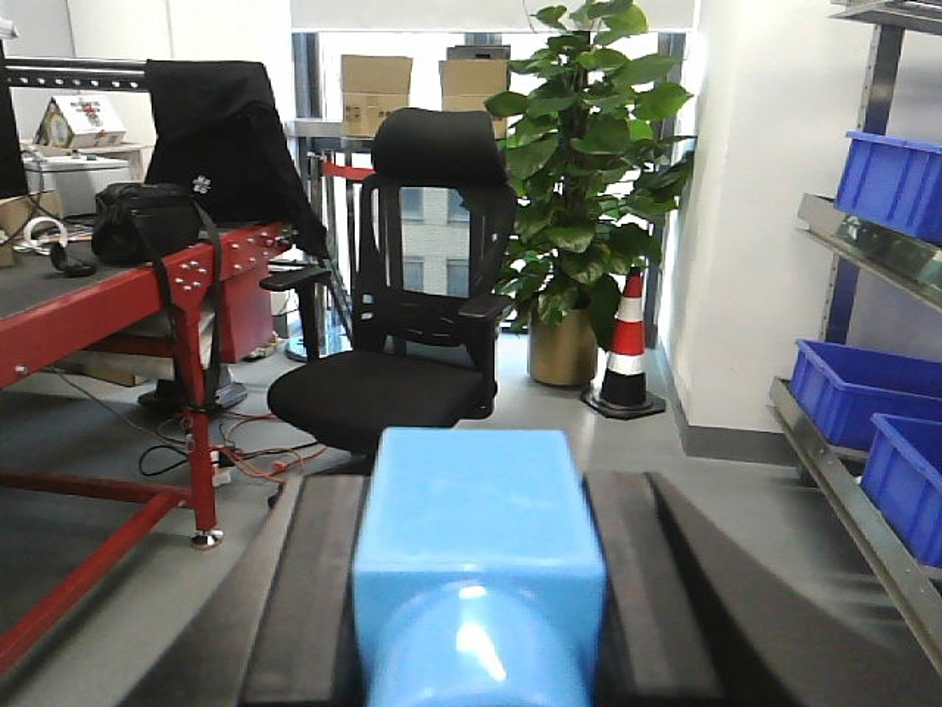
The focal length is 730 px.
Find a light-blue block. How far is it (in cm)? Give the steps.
Location: (479, 566)
Edges: (353, 567), (604, 567)
Size in the image = 604 - 353 = 251 px
Physical size: about 2.8 cm
Depth = focal length * physical size / size in the image = 730 * 2.8 / 251 = 8.1 cm
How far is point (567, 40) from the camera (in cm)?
242.9
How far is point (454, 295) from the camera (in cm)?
201.9
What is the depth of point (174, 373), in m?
1.765
